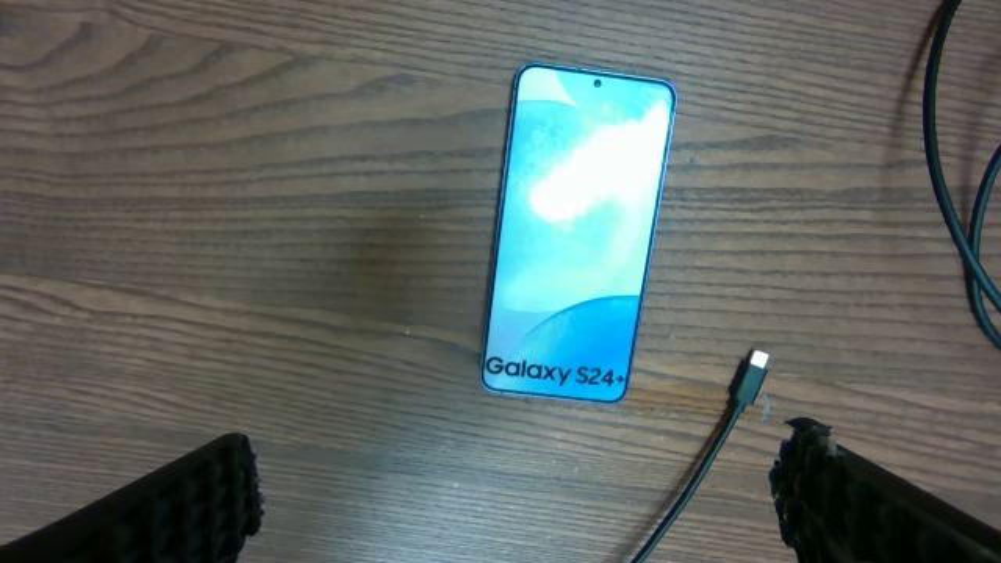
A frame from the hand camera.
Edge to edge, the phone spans 2.9 in.
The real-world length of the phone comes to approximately 6.2 in.
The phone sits 9.2 in from the camera.
